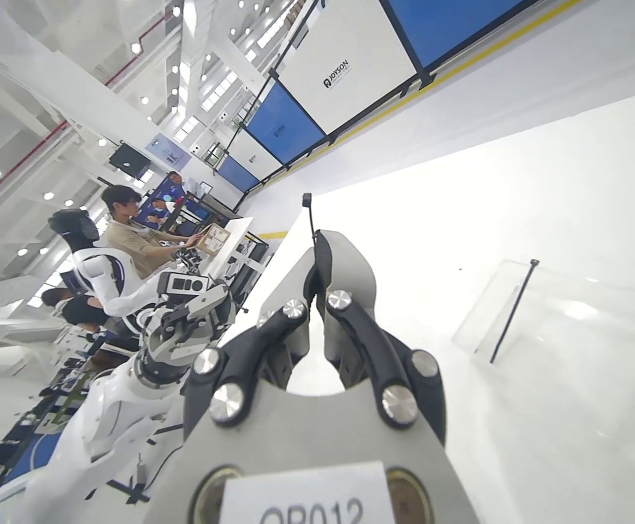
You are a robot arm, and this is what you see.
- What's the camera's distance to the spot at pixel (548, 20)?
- 1245 millimetres.
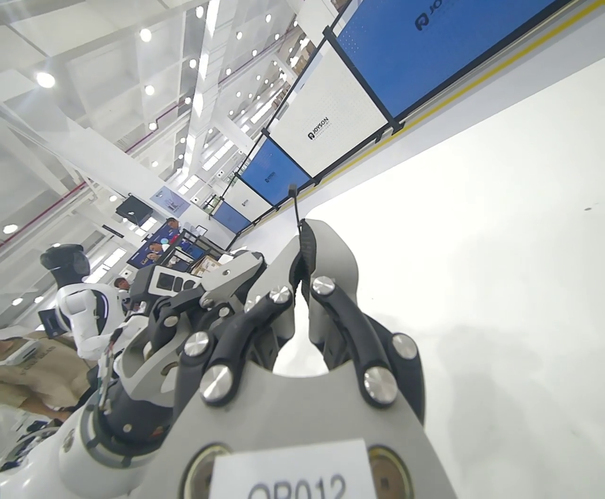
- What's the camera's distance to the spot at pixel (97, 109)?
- 5259 millimetres.
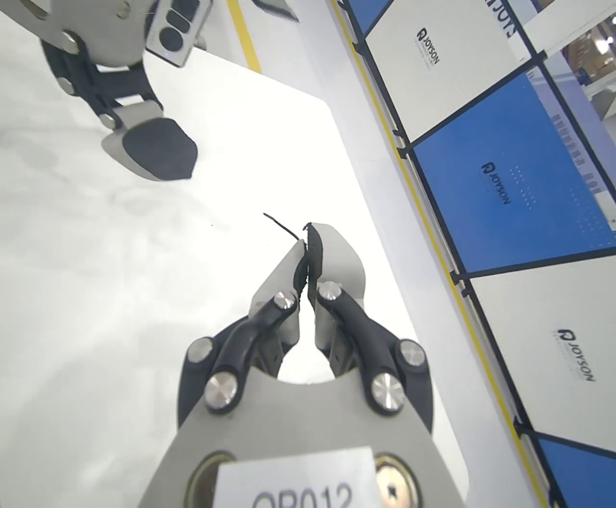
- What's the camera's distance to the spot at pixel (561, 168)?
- 1531 millimetres.
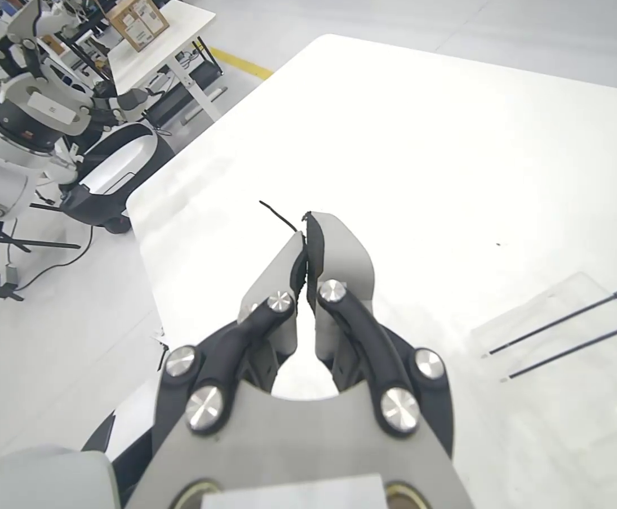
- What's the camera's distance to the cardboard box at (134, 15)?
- 1150 millimetres.
